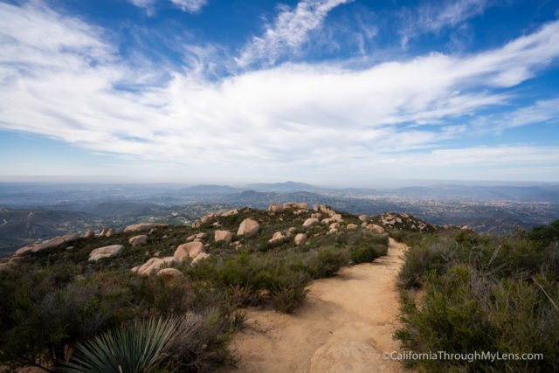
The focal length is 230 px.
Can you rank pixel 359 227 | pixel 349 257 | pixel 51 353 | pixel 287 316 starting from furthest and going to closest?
1. pixel 359 227
2. pixel 349 257
3. pixel 287 316
4. pixel 51 353

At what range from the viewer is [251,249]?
48.3ft

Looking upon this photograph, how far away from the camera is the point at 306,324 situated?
455 cm

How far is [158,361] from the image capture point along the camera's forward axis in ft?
8.12

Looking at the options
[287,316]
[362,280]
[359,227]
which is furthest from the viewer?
[359,227]

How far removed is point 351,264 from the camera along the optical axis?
9.73 meters

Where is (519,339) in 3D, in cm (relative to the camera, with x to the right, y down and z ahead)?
(232, 148, 223)

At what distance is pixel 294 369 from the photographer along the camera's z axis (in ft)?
10.8

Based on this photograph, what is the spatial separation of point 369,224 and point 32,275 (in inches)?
804

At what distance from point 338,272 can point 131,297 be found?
6.66 m

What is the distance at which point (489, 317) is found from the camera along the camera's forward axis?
2.70 meters

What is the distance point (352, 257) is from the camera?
10078mm

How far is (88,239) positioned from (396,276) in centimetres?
2739

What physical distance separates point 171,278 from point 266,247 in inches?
367

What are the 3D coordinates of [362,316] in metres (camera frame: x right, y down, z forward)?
(1.81, 2.85, 5.03)

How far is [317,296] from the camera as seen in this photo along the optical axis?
614 centimetres

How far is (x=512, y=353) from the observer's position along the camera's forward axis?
217 cm

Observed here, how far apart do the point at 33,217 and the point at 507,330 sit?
315 ft

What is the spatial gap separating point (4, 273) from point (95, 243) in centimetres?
2146

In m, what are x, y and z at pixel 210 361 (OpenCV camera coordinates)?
(-0.87, 2.23, 2.93)

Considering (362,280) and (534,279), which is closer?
(534,279)

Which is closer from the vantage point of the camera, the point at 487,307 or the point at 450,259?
the point at 487,307

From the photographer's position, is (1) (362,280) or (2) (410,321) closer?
(2) (410,321)
